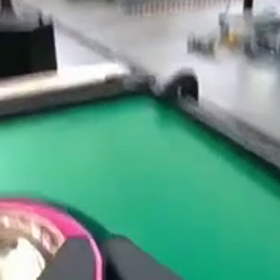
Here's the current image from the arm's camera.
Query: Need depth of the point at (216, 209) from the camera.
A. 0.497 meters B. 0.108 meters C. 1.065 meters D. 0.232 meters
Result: A. 0.497 meters
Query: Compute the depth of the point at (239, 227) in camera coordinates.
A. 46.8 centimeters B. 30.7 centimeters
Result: A. 46.8 centimeters
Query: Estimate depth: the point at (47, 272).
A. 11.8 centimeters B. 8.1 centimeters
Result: B. 8.1 centimeters
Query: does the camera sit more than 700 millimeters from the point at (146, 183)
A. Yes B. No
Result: B. No
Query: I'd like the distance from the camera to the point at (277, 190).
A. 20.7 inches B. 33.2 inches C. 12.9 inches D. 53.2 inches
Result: A. 20.7 inches
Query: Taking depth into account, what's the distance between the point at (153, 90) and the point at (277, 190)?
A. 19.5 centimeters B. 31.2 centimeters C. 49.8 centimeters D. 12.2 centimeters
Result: B. 31.2 centimeters
